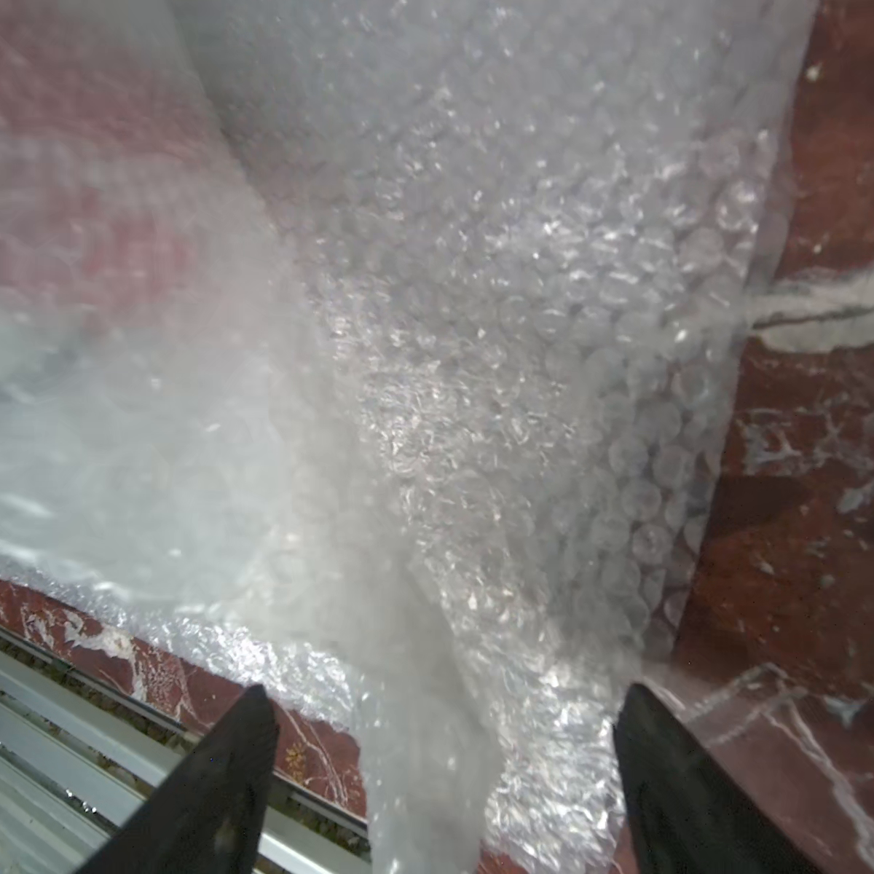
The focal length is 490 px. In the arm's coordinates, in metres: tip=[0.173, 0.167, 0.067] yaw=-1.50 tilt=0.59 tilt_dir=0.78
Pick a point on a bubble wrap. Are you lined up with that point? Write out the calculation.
Bubble wrap: at (393, 395)
Going straight down, the gripper lands at: (517, 611)
Gap right in the picture ≈ -0.039 m
Gap up in the picture ≈ 0.059 m
Picture right, in the arm's axes = (cos(yaw), sin(yaw)) = (cos(-1.50), sin(-1.50)) = (0.071, -0.997)
Picture up, in the arm's axes = (-sin(yaw), cos(yaw)) = (0.997, 0.071)
Move = gap right * picture right + gap up * picture up = -0.039 * (0.071, -0.997) + 0.059 * (0.997, 0.071) = (0.056, 0.043) m
Goal = tip + move = (0.173, 0.167) + (0.056, 0.043) = (0.229, 0.210) m
Distance to move = sqrt(0.056^2 + 0.043^2) = 0.071 m
Lined up (within 0.02 m)? 0.071 >= 0.02, so no
